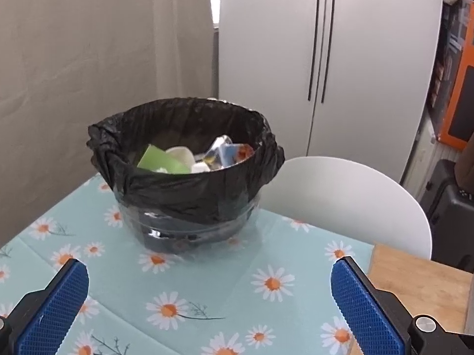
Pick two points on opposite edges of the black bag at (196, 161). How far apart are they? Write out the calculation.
True size ~ 26.7 cm
Edges: (92, 161), (283, 161)
Size in the image = 283 - 92 = 191 px
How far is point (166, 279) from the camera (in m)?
0.44
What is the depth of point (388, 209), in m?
0.50
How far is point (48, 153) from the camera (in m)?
0.76
